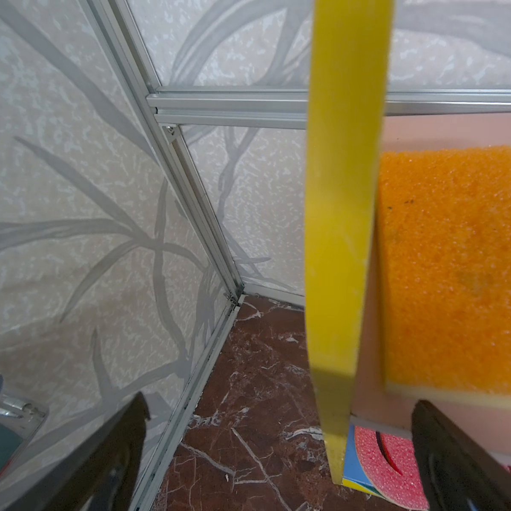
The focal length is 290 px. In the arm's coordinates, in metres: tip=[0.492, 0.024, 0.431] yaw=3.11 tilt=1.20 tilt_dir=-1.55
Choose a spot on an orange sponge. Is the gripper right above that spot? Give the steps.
Orange sponge: at (502, 331)
Going straight down, the gripper lands at: (275, 420)
Error right in the image ≈ 0.076 m
Error up in the image ≈ 0.020 m
Image right, in the arm's axes = (cos(yaw), sin(yaw)) = (cos(3.11), sin(3.11)) = (-1.000, 0.032)
Image up, in the arm's axes = (-sin(yaw), cos(yaw)) = (-0.032, -1.000)
Move = error right × image right + error up × image up = 0.076 × (-1.000, 0.032) + 0.020 × (-0.032, -1.000) = (-0.077, -0.018) m
New position = tip + move = (0.492, 0.024) + (-0.077, -0.018) = (0.415, 0.006) m
Length of the move = √((-0.077)² + (-0.018)²) = 0.079 m
Lined up (within 0.02 m)? 0.079 ≥ 0.02, so no
